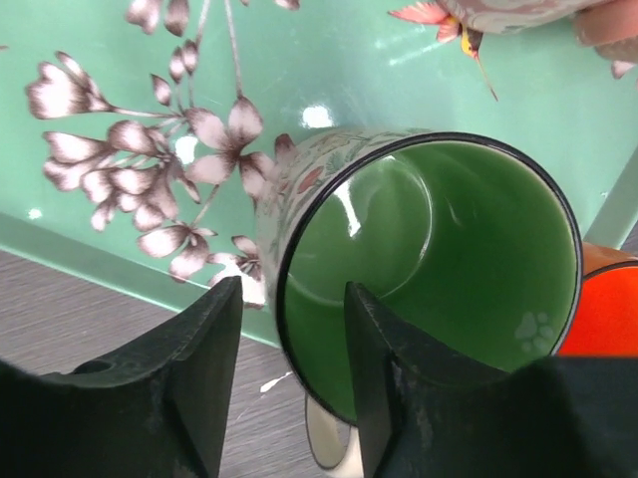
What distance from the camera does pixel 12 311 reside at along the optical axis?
22.1 cm

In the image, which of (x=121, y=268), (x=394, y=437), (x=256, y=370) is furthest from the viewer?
(x=256, y=370)

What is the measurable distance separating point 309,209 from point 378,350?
47 mm

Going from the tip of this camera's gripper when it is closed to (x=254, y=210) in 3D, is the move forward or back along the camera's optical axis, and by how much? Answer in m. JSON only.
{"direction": "forward", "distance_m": 0.080}

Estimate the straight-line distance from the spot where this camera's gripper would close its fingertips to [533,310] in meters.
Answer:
0.088

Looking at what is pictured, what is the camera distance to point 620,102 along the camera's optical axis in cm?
25.5

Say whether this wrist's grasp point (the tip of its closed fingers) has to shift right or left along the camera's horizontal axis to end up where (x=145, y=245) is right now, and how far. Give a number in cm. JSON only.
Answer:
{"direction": "left", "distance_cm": 8.1}

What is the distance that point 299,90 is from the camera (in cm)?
21.7

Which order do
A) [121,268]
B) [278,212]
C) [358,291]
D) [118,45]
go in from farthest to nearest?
[121,268], [118,45], [278,212], [358,291]

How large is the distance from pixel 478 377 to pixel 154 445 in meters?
0.052

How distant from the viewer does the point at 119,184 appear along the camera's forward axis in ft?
0.696

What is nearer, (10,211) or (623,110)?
(10,211)

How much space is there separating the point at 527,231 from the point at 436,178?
0.063 metres

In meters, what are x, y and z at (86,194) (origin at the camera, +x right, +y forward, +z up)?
(-0.117, 0.210, 0.022)

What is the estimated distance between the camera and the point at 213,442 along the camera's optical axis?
3.87 inches

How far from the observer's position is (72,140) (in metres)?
0.203

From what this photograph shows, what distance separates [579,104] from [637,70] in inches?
1.54

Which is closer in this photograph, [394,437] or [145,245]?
[394,437]

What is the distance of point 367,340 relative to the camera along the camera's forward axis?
0.100 m

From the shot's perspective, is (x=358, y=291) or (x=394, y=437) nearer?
(x=394, y=437)

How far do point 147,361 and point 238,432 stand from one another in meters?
0.215

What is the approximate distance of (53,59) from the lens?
0.193 m

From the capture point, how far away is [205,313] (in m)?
0.105

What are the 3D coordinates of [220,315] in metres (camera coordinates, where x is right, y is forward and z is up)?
(-0.024, 0.105, -0.019)

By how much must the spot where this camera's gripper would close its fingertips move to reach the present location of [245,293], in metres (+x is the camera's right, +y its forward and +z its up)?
(-0.031, 0.090, -0.013)

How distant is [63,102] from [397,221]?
17.6cm

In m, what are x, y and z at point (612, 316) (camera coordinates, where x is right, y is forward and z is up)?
(0.141, 0.212, -0.037)
